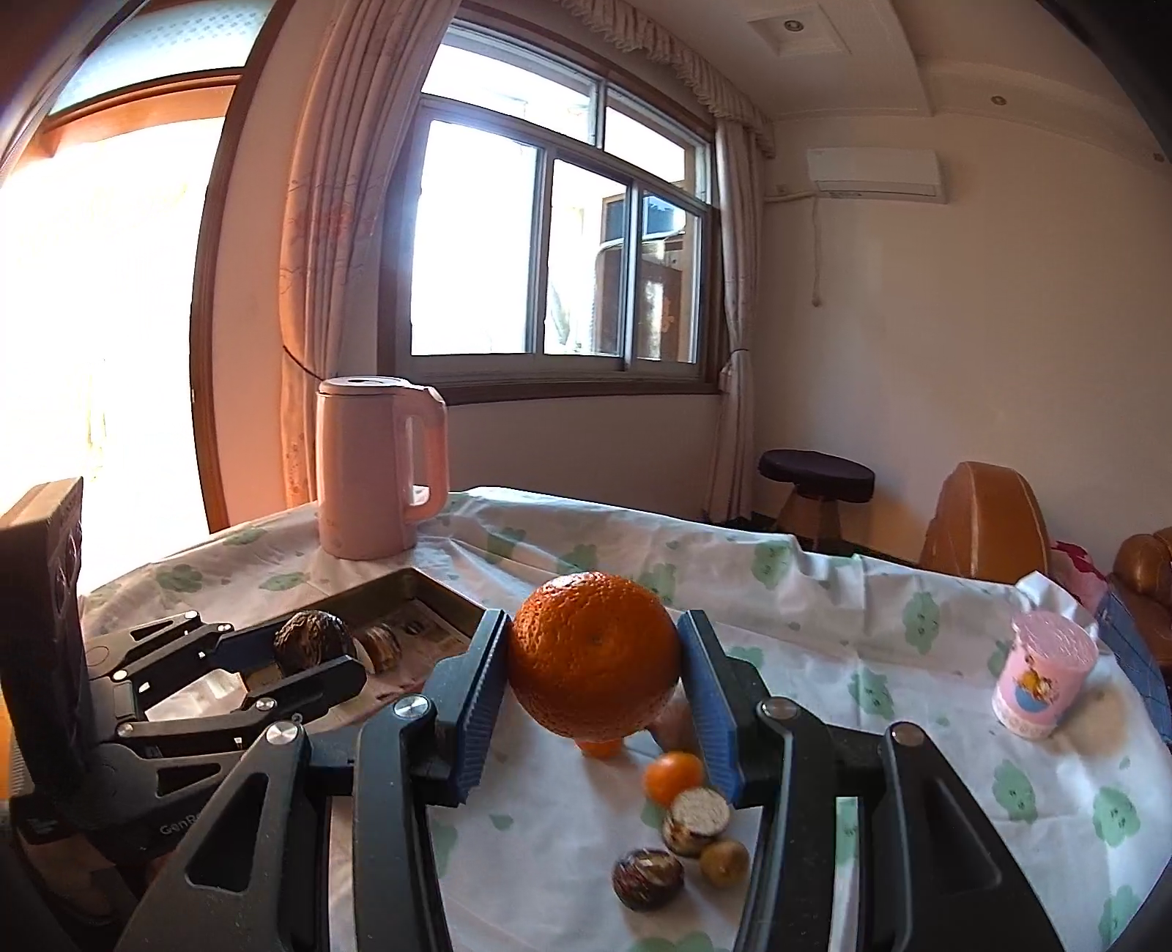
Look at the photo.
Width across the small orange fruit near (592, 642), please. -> 0.042 m
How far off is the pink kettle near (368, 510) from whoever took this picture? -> 0.497 m
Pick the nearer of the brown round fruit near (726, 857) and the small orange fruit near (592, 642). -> the small orange fruit
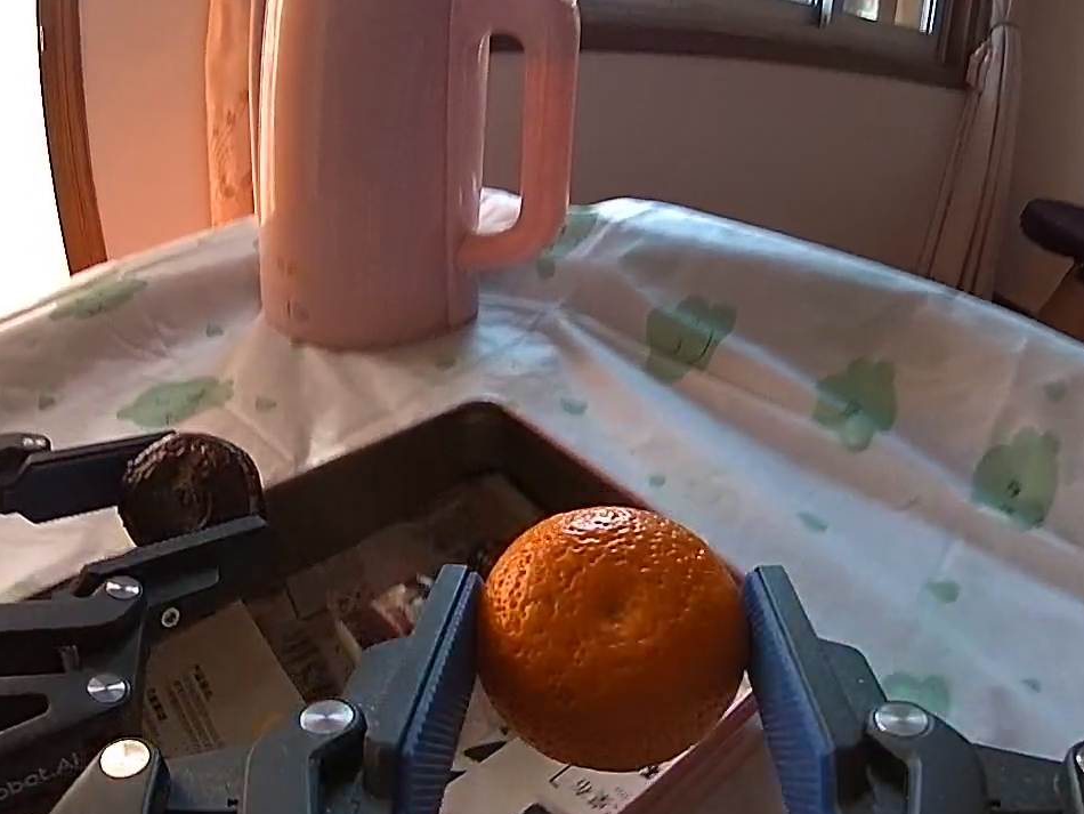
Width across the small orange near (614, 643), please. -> 0.042 m
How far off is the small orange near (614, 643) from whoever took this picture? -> 0.098 m
